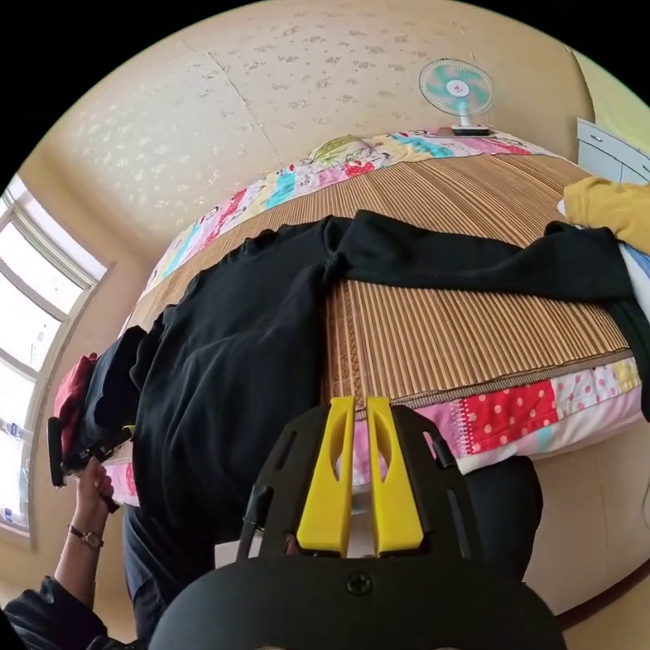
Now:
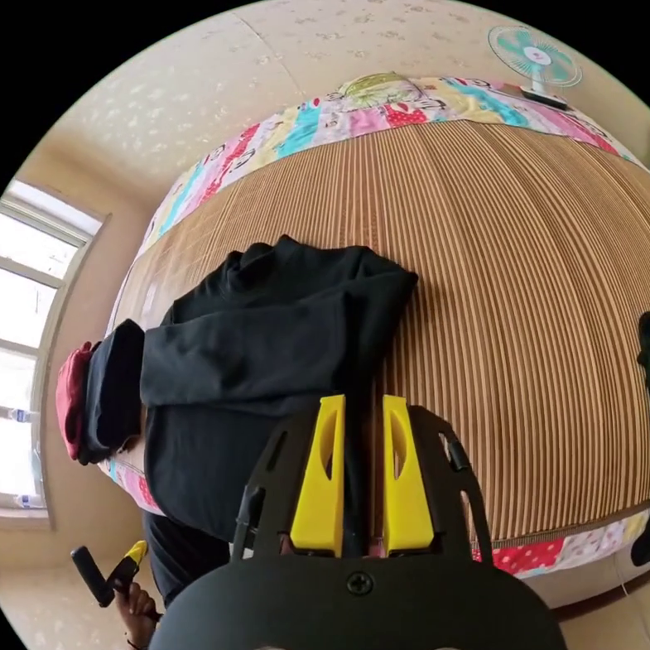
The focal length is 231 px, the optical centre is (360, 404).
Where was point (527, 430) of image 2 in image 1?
[467, 304]
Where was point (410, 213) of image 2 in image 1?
hidden
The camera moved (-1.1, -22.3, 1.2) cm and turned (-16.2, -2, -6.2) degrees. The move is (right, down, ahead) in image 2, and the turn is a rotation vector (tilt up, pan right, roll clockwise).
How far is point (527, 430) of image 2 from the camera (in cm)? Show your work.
In image 1: (467, 304)
Lens distortion: too large to triangulate
Estimated depth ≈ 21.9 cm
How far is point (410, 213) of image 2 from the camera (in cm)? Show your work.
In image 1: hidden, so can't triangulate
Estimated depth ≈ 29.3 cm
